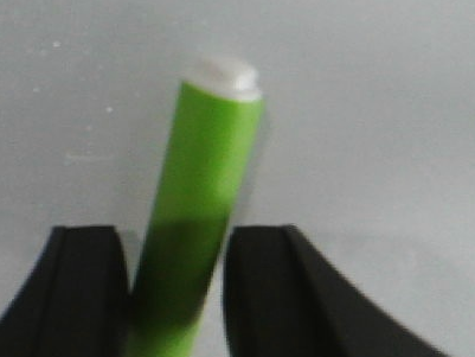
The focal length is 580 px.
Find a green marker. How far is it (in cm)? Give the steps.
Location: (219, 104)
Edges: (148, 228), (221, 245)
Apparent size = √((221 - 148)² + (245 - 228)²) = 75 px
Actual size ≈ 1.4 cm
Distance = focal length × actual size / apparent size = 580 × 1.4 / 75 = 10.8 cm
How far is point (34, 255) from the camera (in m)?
0.124
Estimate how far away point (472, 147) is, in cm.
11.7
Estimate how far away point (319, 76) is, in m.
0.113
